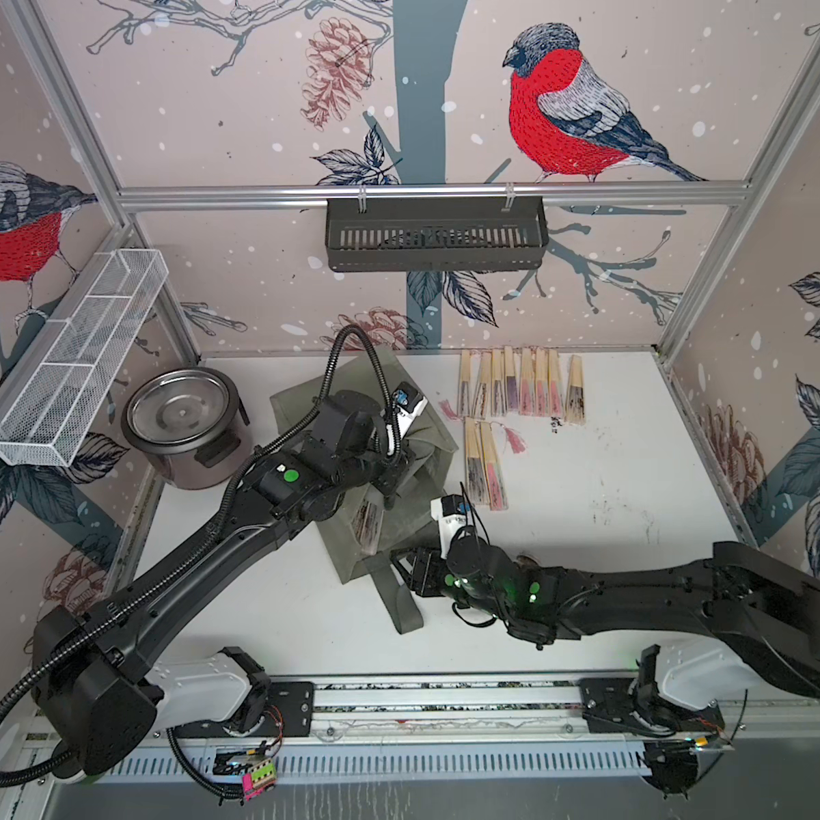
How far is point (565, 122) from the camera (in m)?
0.877
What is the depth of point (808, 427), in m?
0.810
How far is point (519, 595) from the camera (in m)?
0.627
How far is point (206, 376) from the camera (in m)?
0.958
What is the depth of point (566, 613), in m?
0.573
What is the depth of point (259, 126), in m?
0.880
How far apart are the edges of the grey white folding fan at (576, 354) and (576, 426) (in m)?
0.202
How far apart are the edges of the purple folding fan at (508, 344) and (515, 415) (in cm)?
21.1
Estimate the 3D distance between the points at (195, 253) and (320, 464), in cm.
72.6
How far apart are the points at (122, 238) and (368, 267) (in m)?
0.477
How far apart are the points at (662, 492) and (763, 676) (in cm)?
56.4
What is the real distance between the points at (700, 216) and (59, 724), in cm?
122.6
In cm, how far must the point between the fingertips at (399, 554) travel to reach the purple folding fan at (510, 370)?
56.5
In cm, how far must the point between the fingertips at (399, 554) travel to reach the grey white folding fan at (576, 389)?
59.8
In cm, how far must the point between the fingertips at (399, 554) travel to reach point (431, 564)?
11.0
